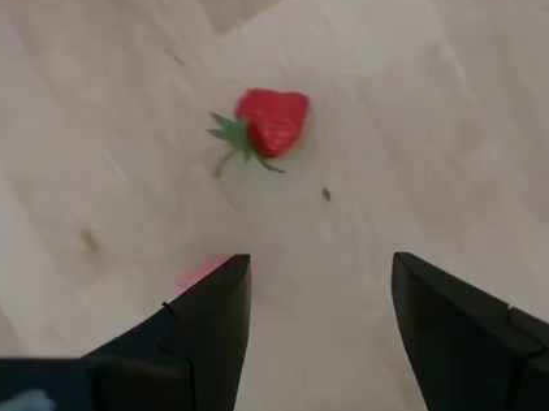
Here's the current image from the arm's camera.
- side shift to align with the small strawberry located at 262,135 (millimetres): 18 to the left
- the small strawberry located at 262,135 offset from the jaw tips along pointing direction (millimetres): 84
